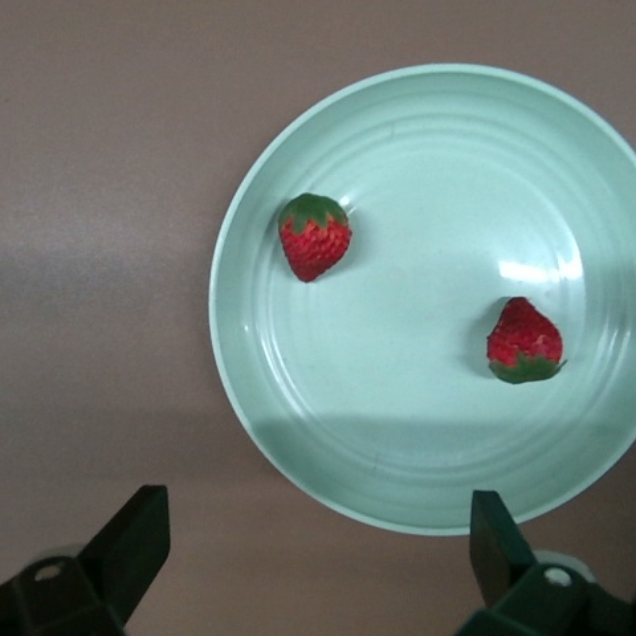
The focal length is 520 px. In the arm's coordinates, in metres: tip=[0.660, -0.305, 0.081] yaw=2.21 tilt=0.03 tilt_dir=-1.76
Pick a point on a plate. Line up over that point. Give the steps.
Plate: at (485, 188)
Going straight down, the gripper lands at: (333, 449)
Gap right in the image ≈ 0.070 m
Gap up in the image ≈ 0.116 m
Image right, in the arm's axes = (cos(yaw), sin(yaw)) = (cos(2.21), sin(2.21)) = (-0.597, 0.803)
Image up, in the arm's axes = (-sin(yaw), cos(yaw)) = (-0.803, -0.597)
Move = gap right · image right + gap up · image up = 0.070 · (-0.597, 0.803) + 0.116 · (-0.803, -0.597) = (-0.135, -0.013) m
New position = tip + move = (0.660, -0.305) + (-0.135, -0.013) = (0.525, -0.318) m
Distance to move = √((-0.135)² + (-0.013)²) = 0.136 m
Lined up already (within 0.02 m)? 0.136 ≥ 0.02, so no
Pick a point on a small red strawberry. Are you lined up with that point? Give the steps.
Small red strawberry: at (314, 231)
Going straight down, the gripper lands at: (333, 449)
Gap right in the image ≈ -0.005 m
Gap up in the image ≈ 0.096 m
Image right, in the arm's axes = (cos(yaw), sin(yaw)) = (cos(2.21), sin(2.21)) = (-0.597, 0.803)
Image up, in the arm's axes = (-sin(yaw), cos(yaw)) = (-0.803, -0.597)
Move = gap right · image right + gap up · image up = -0.005 · (-0.597, 0.803) + 0.096 · (-0.803, -0.597) = (-0.074, -0.061) m
New position = tip + move = (0.660, -0.305) + (-0.074, -0.061) = (0.586, -0.366) m
Distance to move = √((-0.074)² + (-0.061)²) = 0.096 m
Lined up (within 0.02 m)? 0.096 ≥ 0.02, so no
